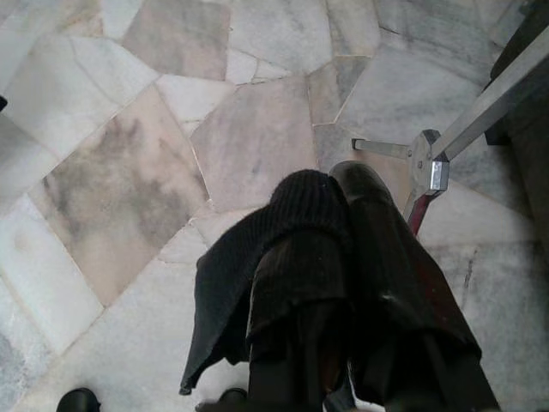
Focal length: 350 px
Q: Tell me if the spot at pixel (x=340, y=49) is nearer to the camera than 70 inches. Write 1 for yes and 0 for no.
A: 1
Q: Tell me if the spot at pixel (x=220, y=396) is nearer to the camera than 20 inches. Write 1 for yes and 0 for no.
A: 0
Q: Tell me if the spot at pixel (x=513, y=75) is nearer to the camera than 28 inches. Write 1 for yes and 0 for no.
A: 1
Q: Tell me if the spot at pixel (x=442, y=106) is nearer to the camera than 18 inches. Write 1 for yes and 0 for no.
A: 0
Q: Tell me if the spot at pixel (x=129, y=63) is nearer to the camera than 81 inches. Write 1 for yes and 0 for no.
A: 1
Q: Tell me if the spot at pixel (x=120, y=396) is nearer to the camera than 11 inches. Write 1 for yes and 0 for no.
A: 0
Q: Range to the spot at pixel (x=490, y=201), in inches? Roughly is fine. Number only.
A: 31
